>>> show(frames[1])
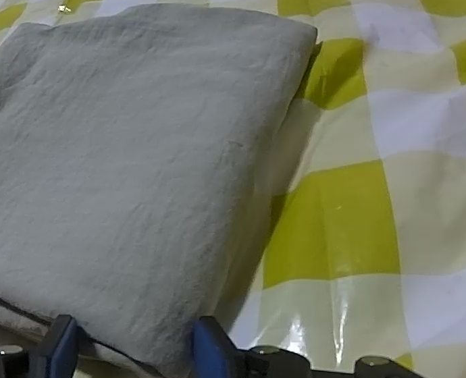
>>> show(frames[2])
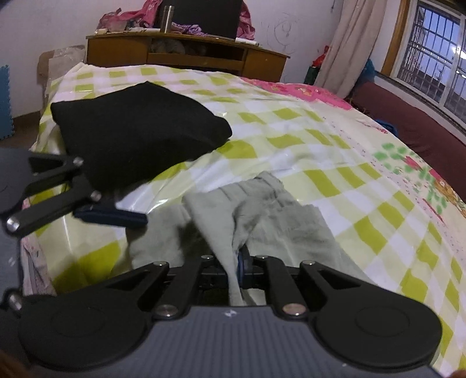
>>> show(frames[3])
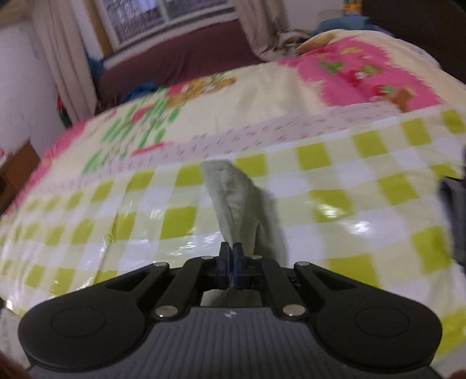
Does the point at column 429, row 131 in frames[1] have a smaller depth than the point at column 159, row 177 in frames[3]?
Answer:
yep
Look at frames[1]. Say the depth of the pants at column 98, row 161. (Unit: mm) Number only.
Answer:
223
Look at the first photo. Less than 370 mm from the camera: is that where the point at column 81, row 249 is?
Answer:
yep
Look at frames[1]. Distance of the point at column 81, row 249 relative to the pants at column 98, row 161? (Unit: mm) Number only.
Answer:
57
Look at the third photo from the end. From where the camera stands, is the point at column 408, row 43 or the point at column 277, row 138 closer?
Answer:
point at column 277, row 138
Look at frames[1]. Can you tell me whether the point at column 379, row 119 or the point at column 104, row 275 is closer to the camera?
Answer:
point at column 104, row 275
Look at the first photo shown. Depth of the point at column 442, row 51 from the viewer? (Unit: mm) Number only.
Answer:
274
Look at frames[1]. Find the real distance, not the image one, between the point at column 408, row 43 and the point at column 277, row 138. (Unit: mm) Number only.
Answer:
125
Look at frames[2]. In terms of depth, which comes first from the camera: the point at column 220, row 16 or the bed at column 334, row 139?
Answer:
bed at column 334, row 139
